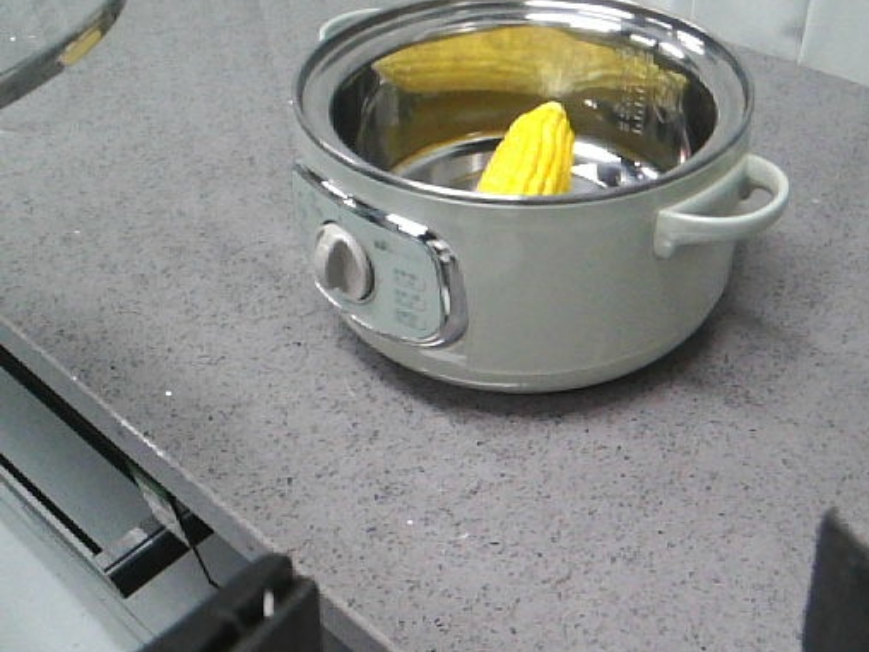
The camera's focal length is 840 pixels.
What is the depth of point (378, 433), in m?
0.442
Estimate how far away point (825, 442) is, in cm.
44.3
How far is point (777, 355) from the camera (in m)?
0.492
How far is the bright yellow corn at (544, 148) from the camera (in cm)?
48.6
